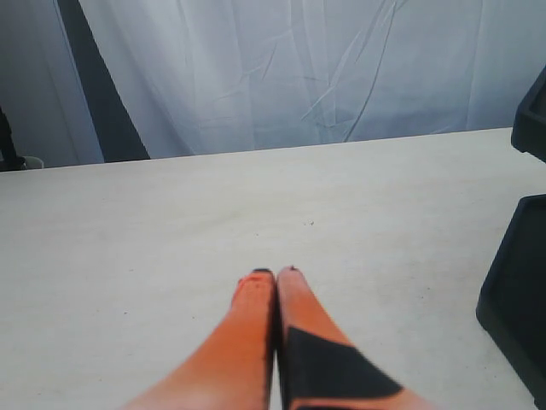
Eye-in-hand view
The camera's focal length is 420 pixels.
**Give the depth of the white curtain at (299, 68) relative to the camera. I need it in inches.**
28.8 in.

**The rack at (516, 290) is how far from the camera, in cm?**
34.3 cm.

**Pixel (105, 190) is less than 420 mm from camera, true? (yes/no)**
No.

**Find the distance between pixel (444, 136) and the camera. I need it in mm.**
702 mm.

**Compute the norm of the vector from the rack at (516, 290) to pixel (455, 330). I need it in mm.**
59 mm.

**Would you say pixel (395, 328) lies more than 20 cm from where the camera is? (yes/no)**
Yes.

